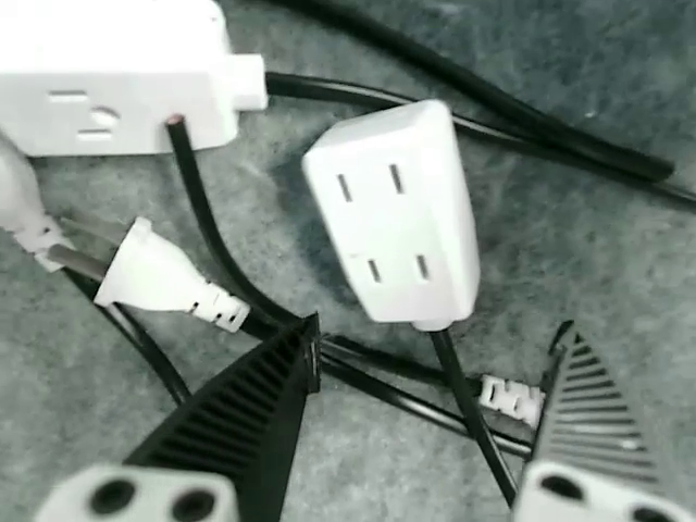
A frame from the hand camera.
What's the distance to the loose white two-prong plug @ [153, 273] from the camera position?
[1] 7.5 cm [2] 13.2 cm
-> 2
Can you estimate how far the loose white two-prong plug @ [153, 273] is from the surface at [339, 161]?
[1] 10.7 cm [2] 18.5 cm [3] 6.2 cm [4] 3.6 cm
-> 3
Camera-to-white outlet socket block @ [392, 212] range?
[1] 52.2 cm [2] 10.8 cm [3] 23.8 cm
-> 2
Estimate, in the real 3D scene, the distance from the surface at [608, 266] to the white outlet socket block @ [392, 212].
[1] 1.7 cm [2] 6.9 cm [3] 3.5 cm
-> 2
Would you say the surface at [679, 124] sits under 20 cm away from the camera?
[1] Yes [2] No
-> 1
